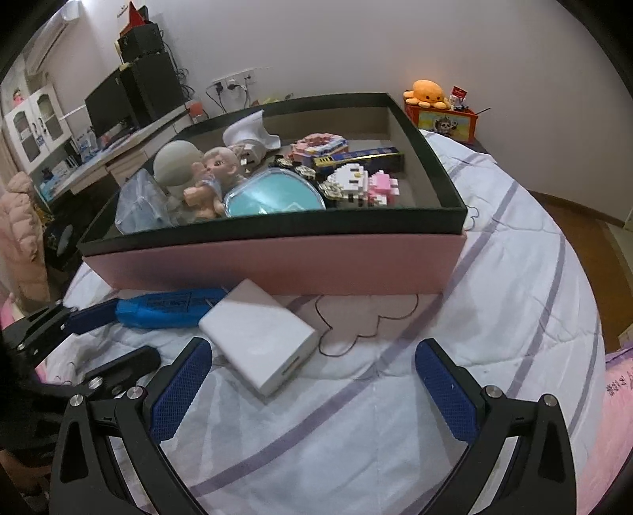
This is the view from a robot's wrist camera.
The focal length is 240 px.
How far is pixel (354, 278) to pixel (229, 167) (cm)? A rough figure will do. Digits only.
Answer:
15
Give me the range from the camera to pixel (220, 399). Measure in cm. A rough figure will do. Digits only.
Answer:
11
How much is the distance from pixel (482, 106) to pixel (220, 399) (cm)? A rough figure will do. Digits only.
Answer:
149
What is the depth value of pixel (482, 106) (cm)? A rough figure will do. Digits only.
Answer:
81
Pixel (431, 445) is how far from the camera (cm)? A rough figure will do. Digits only.
Answer:
8
How do pixel (342, 69) and pixel (229, 167) compare, which is closer to the camera?
Answer:
pixel (229, 167)
I want the one farther from the camera, pixel (354, 278) or pixel (442, 149).
Answer:
pixel (442, 149)
